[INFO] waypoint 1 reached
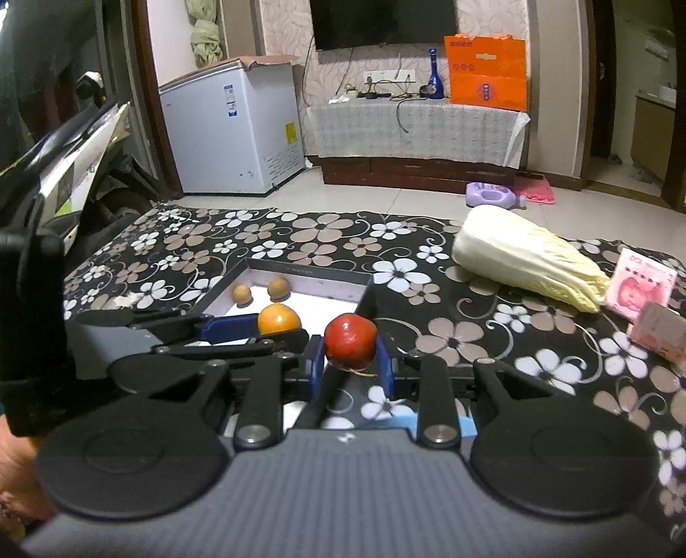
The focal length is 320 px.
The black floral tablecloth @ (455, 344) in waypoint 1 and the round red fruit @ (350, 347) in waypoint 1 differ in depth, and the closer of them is the round red fruit.
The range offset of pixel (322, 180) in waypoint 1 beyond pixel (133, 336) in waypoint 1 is 191.9 centimeters.
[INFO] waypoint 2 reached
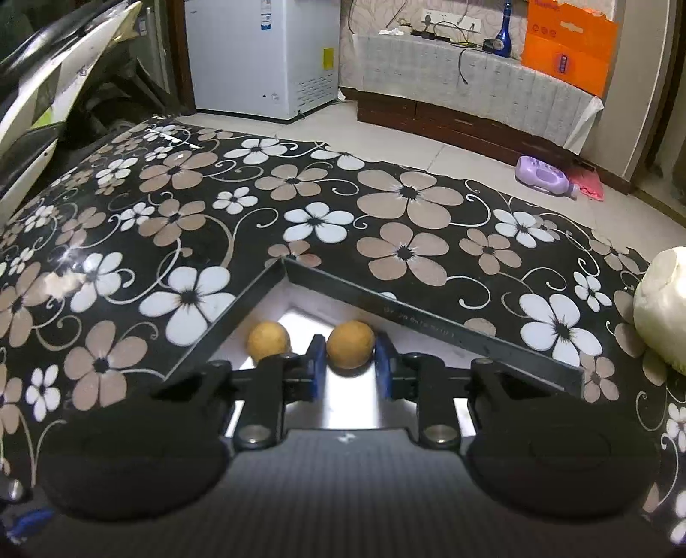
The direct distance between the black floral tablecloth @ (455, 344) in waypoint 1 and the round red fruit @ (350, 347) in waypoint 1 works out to 20.4 centimeters.
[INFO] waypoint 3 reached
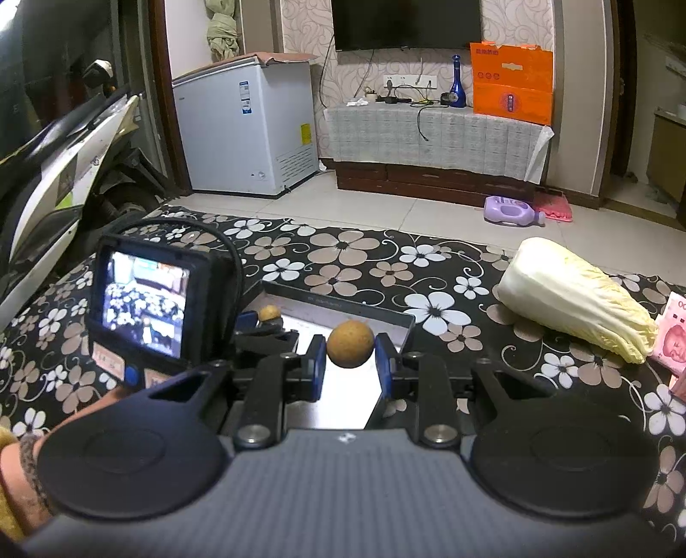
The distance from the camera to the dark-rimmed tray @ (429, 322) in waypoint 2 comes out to 14.8 centimeters.
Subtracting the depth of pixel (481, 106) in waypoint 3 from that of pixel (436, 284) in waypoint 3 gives -97.4 centimeters.
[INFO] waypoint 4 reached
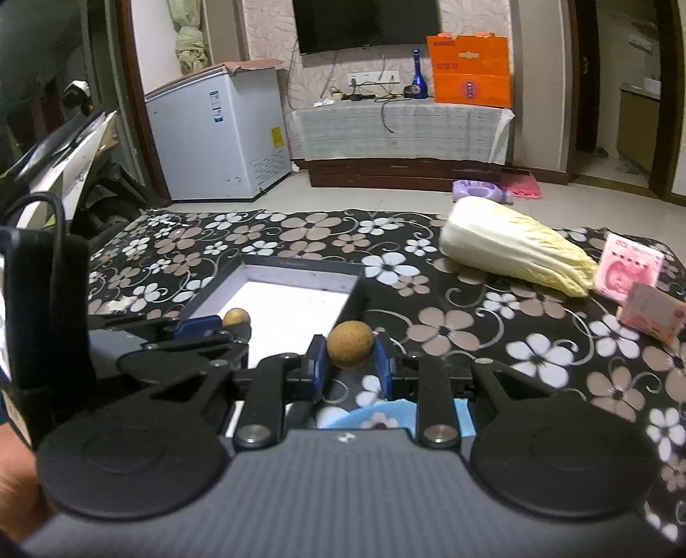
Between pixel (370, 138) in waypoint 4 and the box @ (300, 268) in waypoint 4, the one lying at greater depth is pixel (370, 138) in waypoint 4.
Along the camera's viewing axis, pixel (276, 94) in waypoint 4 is 194.1 centimeters out.
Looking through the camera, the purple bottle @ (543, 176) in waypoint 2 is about 118.3 centimeters away.
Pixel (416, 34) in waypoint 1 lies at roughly 155.1 centimeters from the camera.
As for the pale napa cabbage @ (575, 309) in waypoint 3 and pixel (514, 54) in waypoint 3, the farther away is pixel (514, 54) in waypoint 3.
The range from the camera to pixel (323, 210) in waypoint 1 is 168.1 centimeters.
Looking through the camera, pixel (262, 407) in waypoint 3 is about 6.6 centimeters away.
